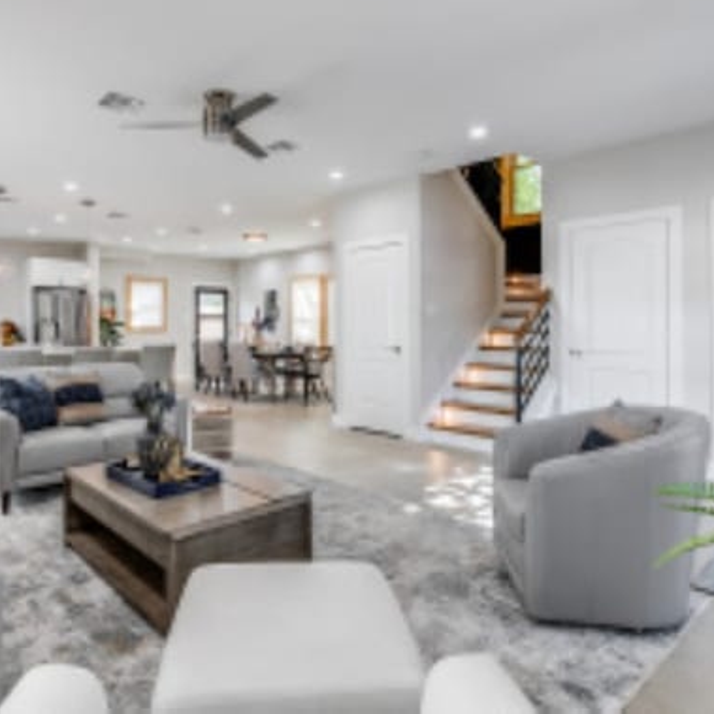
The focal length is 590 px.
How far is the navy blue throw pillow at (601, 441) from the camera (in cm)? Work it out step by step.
Edge pixels: (578, 449), (617, 439)
Actual size ≈ 18.9 cm
Size in the image = sqrt((617 - 578)^2 + (449 - 439)^2) = 40 px
Depth = focal length * actual size / size in the image = 590 * 18.9 / 40 = 278.8 cm
